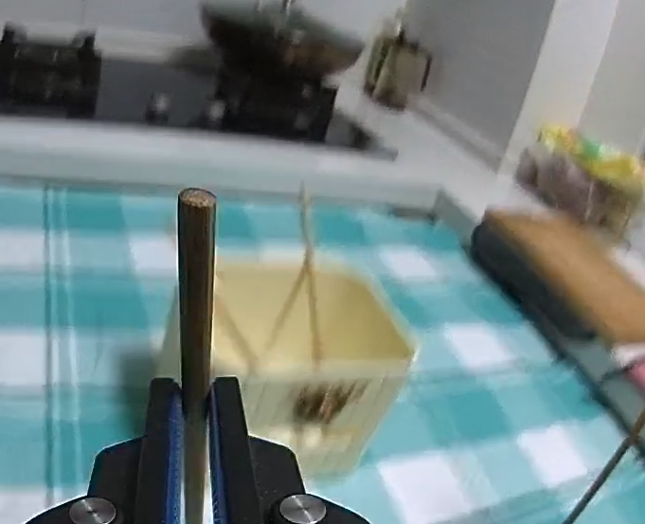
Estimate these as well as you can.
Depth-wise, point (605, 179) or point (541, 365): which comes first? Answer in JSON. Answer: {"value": "point (541, 365)"}
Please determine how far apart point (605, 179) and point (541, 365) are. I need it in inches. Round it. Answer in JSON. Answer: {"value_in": 18}
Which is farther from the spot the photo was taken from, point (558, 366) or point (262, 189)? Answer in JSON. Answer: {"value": "point (262, 189)"}
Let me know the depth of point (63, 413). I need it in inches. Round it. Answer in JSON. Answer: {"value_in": 16}
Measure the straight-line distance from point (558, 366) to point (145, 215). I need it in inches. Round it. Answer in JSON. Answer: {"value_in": 22}
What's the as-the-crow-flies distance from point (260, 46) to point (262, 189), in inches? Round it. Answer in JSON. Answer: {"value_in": 11}
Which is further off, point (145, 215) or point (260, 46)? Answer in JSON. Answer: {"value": "point (260, 46)"}
